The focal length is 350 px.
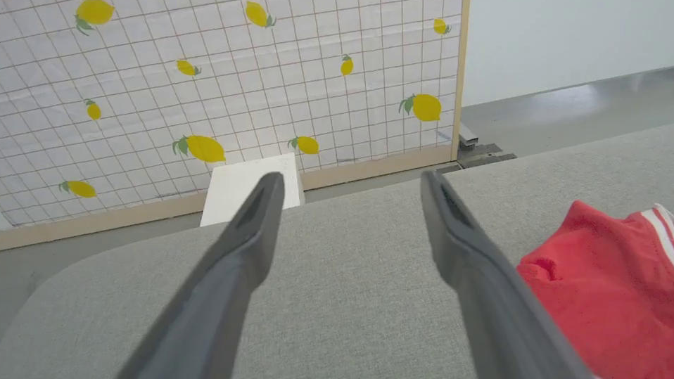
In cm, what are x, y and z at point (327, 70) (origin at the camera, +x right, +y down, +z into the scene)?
(-2.3, -28.7, 80.0)

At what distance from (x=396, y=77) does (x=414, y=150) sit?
9.41 inches

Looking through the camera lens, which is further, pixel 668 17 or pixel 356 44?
pixel 668 17

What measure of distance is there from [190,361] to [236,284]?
18 mm

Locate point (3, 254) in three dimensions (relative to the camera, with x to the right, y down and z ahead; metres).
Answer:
(-0.958, 0.190, 0.965)

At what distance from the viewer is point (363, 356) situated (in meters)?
0.274

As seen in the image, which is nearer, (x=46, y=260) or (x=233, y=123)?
(x=233, y=123)

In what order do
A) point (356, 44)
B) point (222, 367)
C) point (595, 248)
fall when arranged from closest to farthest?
point (222, 367), point (595, 248), point (356, 44)

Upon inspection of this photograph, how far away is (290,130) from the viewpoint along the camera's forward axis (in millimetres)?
881

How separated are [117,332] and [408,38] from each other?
0.771 metres

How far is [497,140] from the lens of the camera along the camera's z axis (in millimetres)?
1116

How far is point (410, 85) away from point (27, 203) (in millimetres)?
1046

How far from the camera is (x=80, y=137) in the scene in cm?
79.2

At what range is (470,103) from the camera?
3.785 ft

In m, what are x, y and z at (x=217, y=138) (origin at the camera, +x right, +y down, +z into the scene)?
(-0.301, -0.130, 0.859)

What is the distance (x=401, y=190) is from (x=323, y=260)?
143mm

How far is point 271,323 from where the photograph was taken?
1.005 feet

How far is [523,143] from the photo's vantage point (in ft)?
3.598

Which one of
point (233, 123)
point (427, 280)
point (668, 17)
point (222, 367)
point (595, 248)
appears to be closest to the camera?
point (222, 367)

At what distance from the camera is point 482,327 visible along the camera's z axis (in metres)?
0.071

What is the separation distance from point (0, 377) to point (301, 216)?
0.325m

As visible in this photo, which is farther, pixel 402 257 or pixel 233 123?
pixel 233 123

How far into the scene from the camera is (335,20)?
73.1 centimetres
